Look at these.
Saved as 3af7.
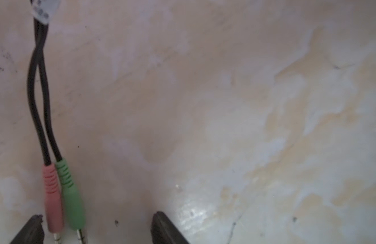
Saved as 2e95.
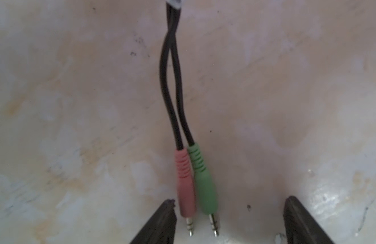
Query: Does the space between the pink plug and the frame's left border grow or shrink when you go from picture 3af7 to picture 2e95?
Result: grow
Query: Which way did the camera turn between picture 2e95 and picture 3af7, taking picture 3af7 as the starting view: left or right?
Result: left
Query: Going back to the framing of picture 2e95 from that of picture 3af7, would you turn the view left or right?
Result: left
